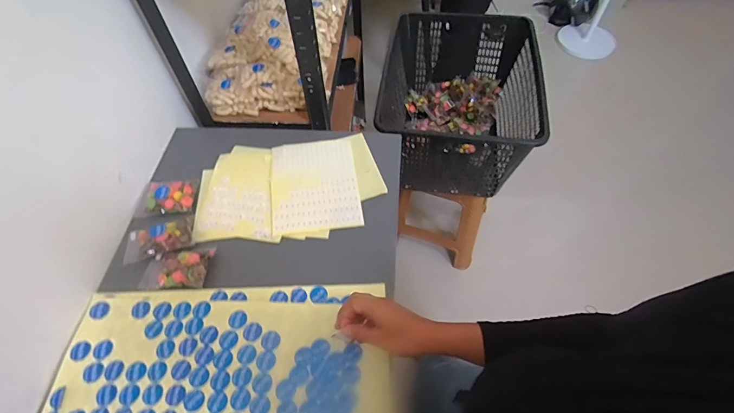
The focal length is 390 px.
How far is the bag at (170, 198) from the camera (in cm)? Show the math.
Edge pixels: (138, 199), (196, 196)
True size ~ 10.7 cm
Size in the image = sqrt((196 - 138)**2 + (199 - 196)**2) = 58 px
Distance = focal length * true size / size in the image = 390 * 10.7 / 58 = 71.9 cm
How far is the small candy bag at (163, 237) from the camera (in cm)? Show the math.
Edge pixels: (125, 248), (192, 229)
True size ~ 12.2 cm
Size in the image = sqrt((192 - 125)**2 + (248 - 229)**2) = 70 px
Distance = focal length * true size / size in the image = 390 * 12.2 / 70 = 68.0 cm
